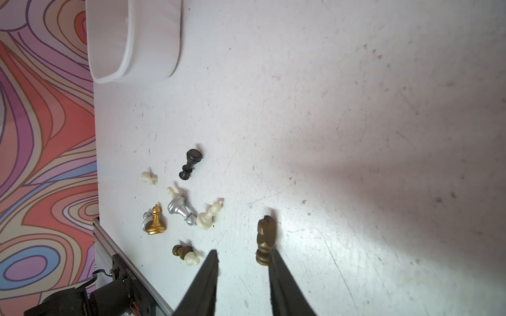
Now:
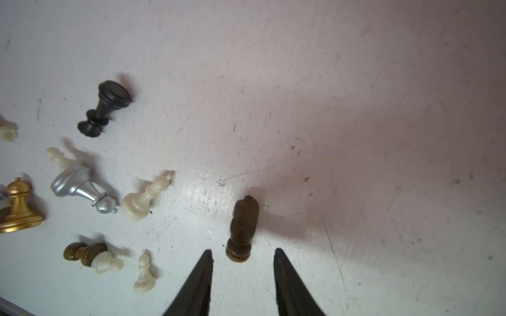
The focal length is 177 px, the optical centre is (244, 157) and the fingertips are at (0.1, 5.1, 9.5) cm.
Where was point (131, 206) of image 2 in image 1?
[201, 220]
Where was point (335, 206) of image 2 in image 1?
[330, 223]
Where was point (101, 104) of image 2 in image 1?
[187, 162]
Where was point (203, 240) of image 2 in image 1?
[243, 248]
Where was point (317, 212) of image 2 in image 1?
[316, 228]
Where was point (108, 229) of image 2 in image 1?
[193, 237]
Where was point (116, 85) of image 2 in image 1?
[194, 151]
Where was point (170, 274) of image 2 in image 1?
[226, 273]
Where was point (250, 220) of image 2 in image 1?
[270, 233]
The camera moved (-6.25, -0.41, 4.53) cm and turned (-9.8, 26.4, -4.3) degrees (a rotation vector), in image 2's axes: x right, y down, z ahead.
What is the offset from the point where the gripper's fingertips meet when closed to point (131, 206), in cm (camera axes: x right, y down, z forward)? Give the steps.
In image 1: (201, 220)
Lens distortion: small
With the camera's turn undone = (201, 220) rotated by (9.8, -26.4, 4.3) degrees = (96, 191)
Disparity in x = 96 − 131 = -35 px
Pixels from centre = 96 − 244 = -148 px
Depth = (focal length × move right − pixels from centre × move ahead) / disparity = (177 × (-6.25) − (-148) × 4.53) / (-35) = (-1106.25 − (-670.44)) / (-35) = -435.81 / (-35) = 12.5 cm
Right of the camera ≈ -7.9 cm
Down from the camera ≈ 3.3 cm
Offset = (right, down, depth) − fingertips = (-7.9, 3.3, 12.5) − (0.1, 5.1, 9.5) = (-8.0, -1.8, 3.0) cm
Would the fingertips close on that exact spot? no
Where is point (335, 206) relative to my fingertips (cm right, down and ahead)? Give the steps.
In image 1: (330, 223)
Lens distortion: small
With the camera's turn undone = (330, 223) rotated by (9.8, -26.4, 4.3) degrees = (237, 188)
Disparity in x = 237 − 335 = -98 px
Pixels from centre = 237 − 244 = -7 px
Depth = (focal length × move right − pixels from centre × move ahead) / disparity = (177 × (-6.25) − (-7) × 4.53) / (-98) = (-1106.25 − (-31.71)) / (-98) = -1074.54 / (-98) = 11.0 cm
Right of the camera ≈ 5.7 cm
Down from the camera ≈ 2.8 cm
Offset = (right, down, depth) − fingertips = (5.7, 2.8, 11.0) − (0.1, 5.1, 9.5) = (5.6, -2.3, 1.5) cm
Would the fingertips close on that exact spot? no
